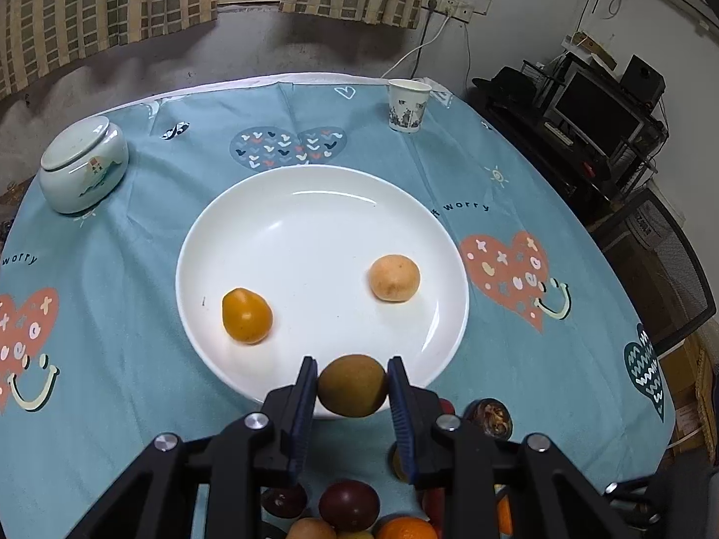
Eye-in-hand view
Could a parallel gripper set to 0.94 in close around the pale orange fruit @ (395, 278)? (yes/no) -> No
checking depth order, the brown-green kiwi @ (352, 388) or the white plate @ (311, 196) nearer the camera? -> The brown-green kiwi
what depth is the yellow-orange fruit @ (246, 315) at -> 20.7 cm
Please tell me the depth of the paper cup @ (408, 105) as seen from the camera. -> 41.0 cm
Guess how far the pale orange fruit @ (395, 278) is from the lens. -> 25.5 cm
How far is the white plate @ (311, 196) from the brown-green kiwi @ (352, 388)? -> 24.3 cm
